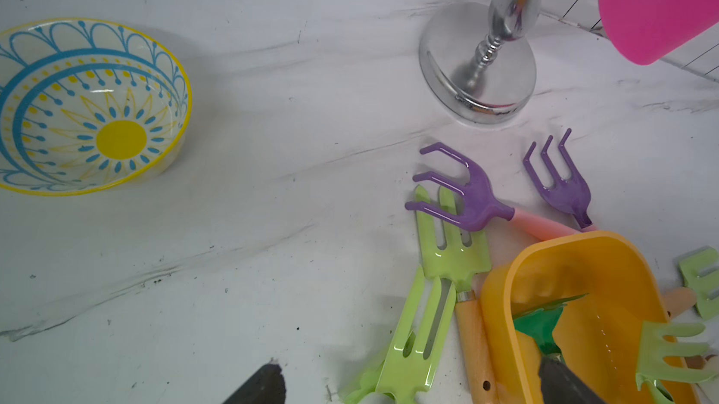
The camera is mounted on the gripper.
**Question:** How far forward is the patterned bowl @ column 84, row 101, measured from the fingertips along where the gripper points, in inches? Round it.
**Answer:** about 7 inches

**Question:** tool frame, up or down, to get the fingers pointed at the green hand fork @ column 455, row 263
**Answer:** down

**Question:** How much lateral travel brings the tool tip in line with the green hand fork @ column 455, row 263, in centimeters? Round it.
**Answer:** right 5 centimeters

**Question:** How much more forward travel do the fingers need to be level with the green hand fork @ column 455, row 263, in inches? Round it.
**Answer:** about 6 inches

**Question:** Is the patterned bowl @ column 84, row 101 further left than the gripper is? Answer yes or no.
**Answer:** yes

